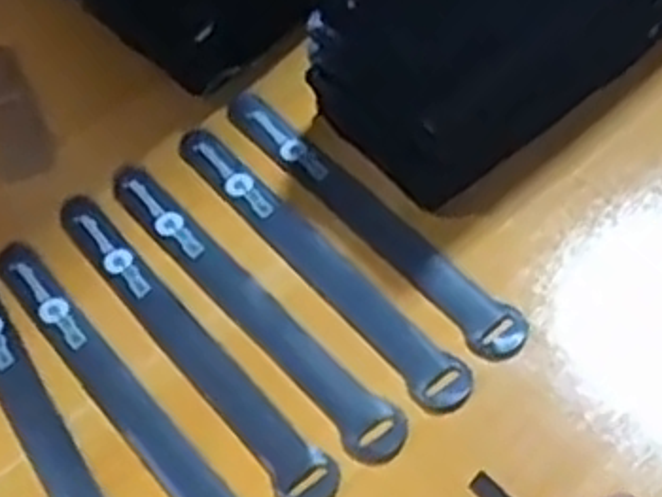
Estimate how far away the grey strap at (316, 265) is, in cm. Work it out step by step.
Edges: (189, 133), (463, 404)
True size ~ 17.8 cm
Size in the image = sqrt((463 - 189)**2 + (404 - 133)**2) = 385 px
Focal length ~ 1080 px
Distance from the camera = focal length * true size / size in the image = 1080 * 17.8 / 385 = 49.9 cm
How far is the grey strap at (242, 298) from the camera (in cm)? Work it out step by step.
Edges: (116, 174), (396, 453)
True size ~ 18.0 cm
Size in the image = sqrt((396 - 116)**2 + (453 - 174)**2) = 395 px
Distance from the camera = focal length * true size / size in the image = 1080 * 18.0 / 395 = 49.2 cm
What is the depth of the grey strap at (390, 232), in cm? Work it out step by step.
Edges: (243, 93), (518, 354)
True size ~ 17.9 cm
Size in the image = sqrt((518 - 243)**2 + (354 - 93)**2) = 379 px
Distance from the camera = focal length * true size / size in the image = 1080 * 17.9 / 379 = 51.0 cm
